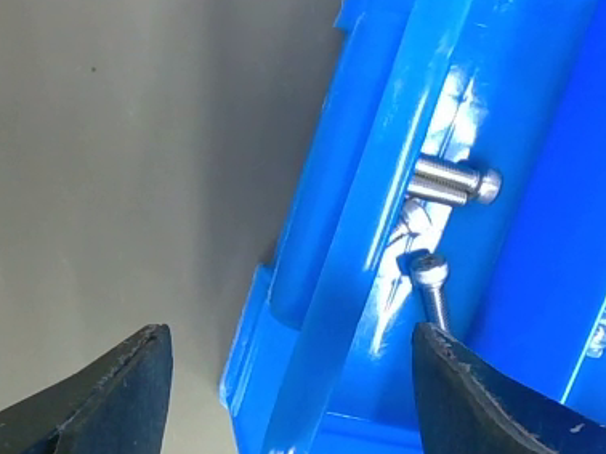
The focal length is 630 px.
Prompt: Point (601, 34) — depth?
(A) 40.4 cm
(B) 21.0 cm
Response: (B)

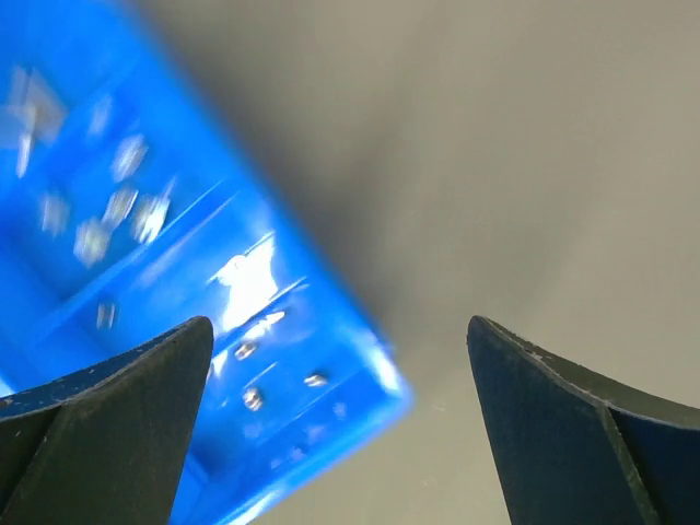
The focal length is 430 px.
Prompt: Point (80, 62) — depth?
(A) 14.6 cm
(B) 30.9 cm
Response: (B)

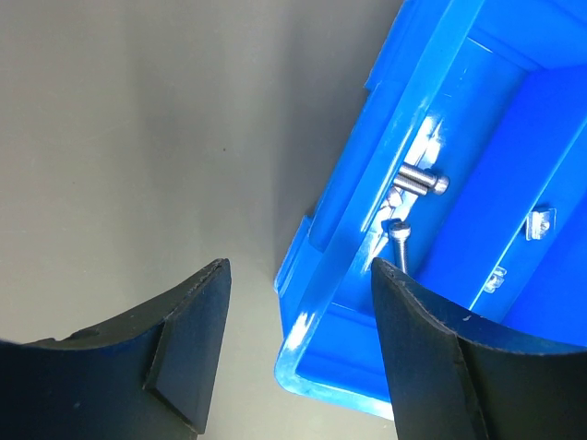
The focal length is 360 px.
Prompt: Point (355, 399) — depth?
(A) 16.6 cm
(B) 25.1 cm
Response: (A)

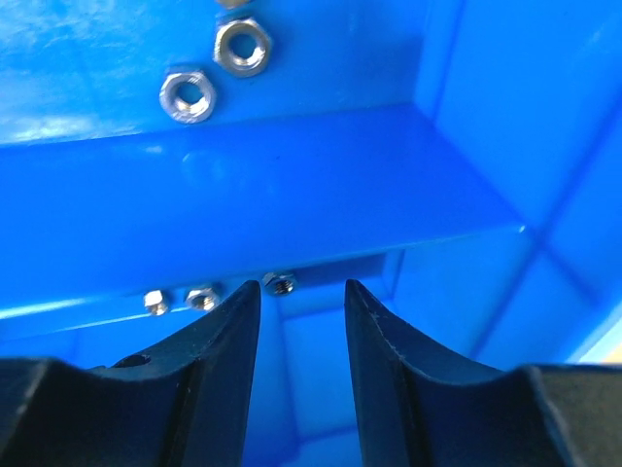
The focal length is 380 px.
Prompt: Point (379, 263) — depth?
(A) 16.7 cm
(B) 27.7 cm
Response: (A)

